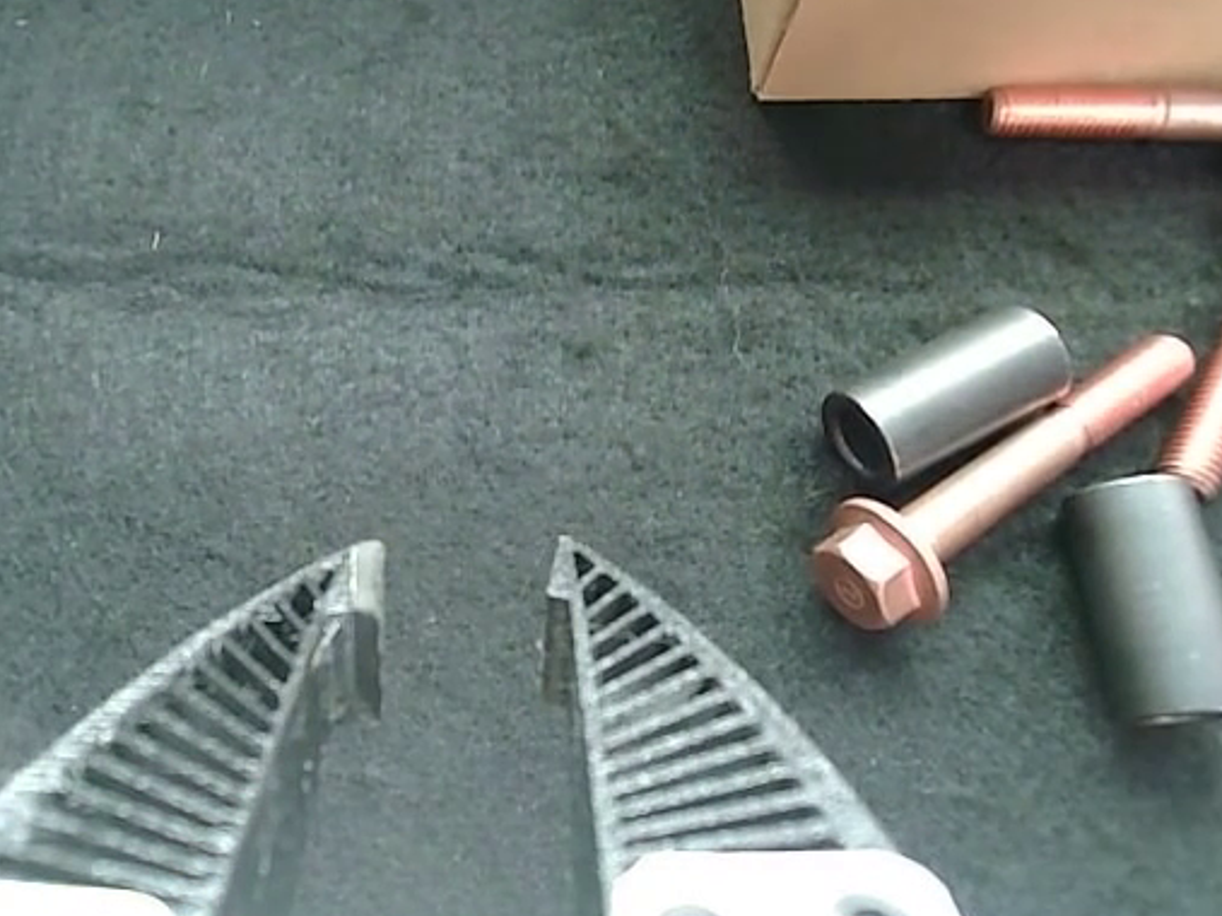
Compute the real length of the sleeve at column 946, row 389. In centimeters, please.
3.5 centimeters end to end.
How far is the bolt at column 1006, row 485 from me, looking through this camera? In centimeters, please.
Maybe 15.6 centimeters.
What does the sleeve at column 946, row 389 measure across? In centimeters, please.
Around 1.5 centimeters, I'd say.
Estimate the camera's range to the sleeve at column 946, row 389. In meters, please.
0.156 meters.
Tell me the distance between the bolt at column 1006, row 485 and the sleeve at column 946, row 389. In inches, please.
Estimated: 0.6 inches.
